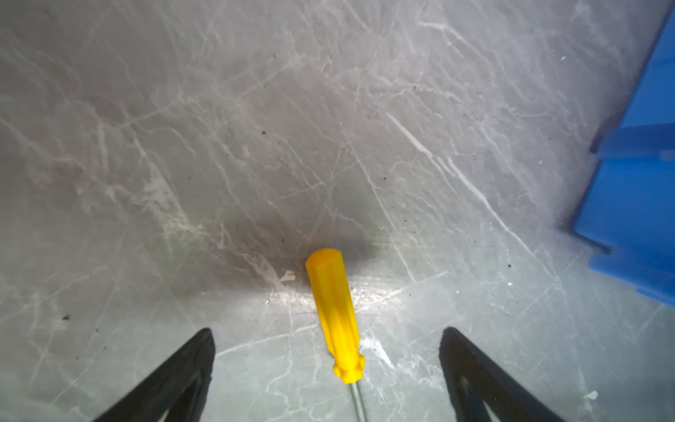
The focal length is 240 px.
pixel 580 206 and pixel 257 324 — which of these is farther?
pixel 580 206

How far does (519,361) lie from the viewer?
15.9 cm

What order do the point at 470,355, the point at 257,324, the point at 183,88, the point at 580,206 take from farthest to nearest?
the point at 580,206 > the point at 257,324 > the point at 183,88 > the point at 470,355

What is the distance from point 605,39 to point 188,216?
0.239 metres

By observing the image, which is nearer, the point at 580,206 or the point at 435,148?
the point at 435,148

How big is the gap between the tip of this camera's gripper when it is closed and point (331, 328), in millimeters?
24

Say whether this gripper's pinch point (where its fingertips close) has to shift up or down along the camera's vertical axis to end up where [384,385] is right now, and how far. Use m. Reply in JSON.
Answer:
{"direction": "down", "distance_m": 0.050}

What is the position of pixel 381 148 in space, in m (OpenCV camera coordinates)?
(0.026, -0.028, 0.120)

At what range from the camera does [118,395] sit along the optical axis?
0.118 m

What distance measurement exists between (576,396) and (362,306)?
7.36 inches

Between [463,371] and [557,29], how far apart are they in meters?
0.166

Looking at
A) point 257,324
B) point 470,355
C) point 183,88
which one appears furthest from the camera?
point 257,324

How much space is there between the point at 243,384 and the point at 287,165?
0.113 meters

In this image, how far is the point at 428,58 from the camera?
0.383 ft

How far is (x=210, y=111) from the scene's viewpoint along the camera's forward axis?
104 mm

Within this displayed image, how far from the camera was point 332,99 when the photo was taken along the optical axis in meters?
0.112

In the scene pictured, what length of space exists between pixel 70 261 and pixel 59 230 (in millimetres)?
13

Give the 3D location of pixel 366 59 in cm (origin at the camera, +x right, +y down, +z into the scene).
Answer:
(1.7, -6.5, 11.2)

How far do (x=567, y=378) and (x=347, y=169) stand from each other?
0.710 ft

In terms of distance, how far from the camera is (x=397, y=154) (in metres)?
0.122

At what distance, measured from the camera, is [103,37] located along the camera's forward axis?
0.307 feet

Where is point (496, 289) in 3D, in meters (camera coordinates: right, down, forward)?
(0.103, 0.048, 0.146)

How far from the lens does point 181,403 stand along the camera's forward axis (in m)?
0.078

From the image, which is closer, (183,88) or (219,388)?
(183,88)

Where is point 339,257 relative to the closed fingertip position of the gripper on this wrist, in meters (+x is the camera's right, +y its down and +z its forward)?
(0.005, -0.028, 0.022)

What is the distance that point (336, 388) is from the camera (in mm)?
138

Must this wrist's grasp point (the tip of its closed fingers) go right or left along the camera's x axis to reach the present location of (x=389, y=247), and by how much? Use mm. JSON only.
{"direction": "right", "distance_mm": 33}
